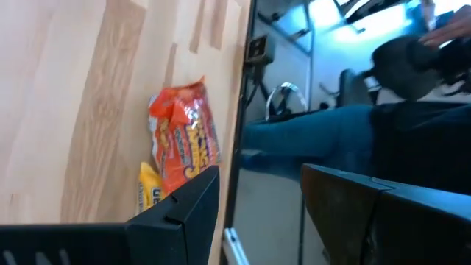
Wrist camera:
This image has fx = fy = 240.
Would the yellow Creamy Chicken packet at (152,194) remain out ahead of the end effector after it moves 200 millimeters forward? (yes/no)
No.
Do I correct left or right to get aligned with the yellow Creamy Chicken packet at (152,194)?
For the yellow Creamy Chicken packet at (152,194), it's left.
